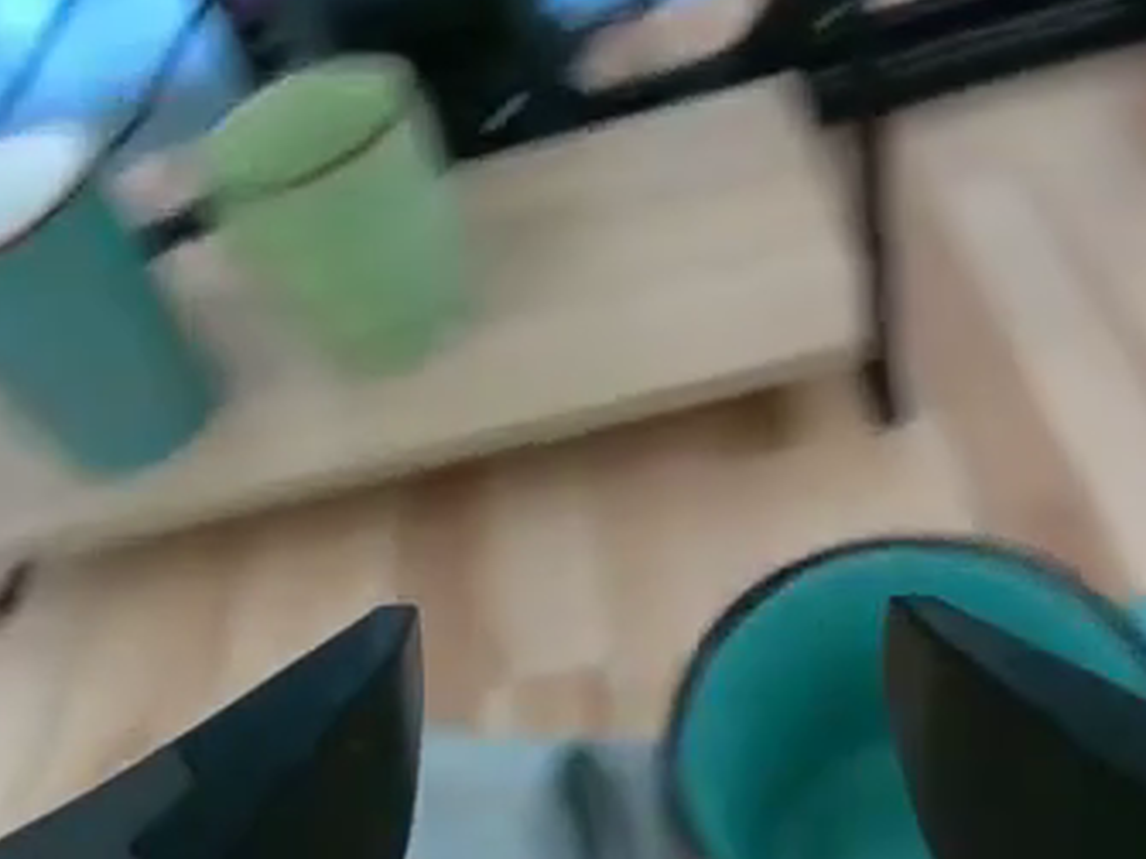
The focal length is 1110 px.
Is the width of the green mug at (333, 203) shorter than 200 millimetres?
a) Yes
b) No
a
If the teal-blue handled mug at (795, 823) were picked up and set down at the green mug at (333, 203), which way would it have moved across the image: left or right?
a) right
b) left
b
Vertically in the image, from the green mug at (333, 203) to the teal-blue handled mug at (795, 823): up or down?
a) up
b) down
b
